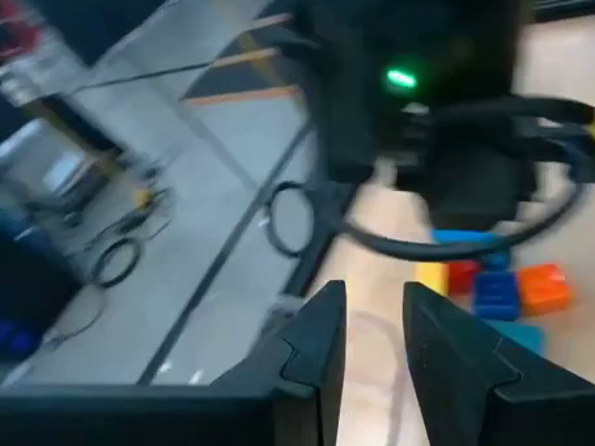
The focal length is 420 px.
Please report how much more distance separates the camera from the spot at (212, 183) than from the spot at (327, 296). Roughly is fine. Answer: 2.2 meters
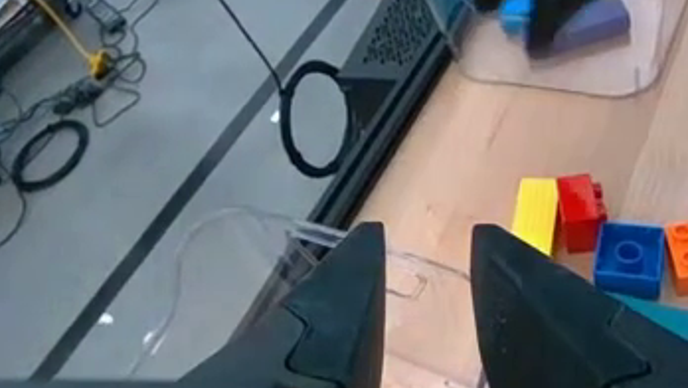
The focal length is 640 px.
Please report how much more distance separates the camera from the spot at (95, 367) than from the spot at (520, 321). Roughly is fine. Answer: 1.5 meters
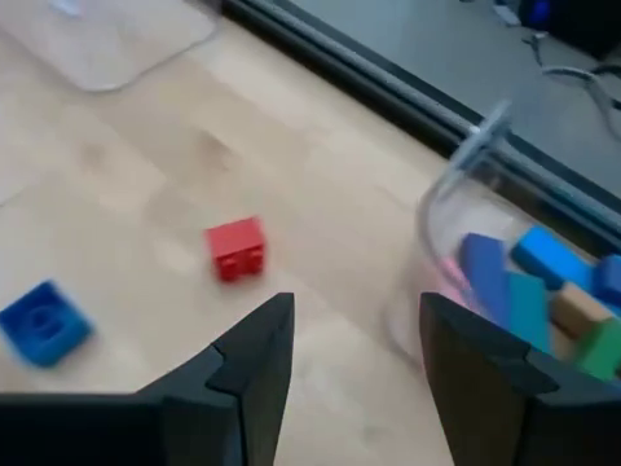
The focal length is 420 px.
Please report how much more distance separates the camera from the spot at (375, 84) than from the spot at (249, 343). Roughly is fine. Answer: 0.3 meters
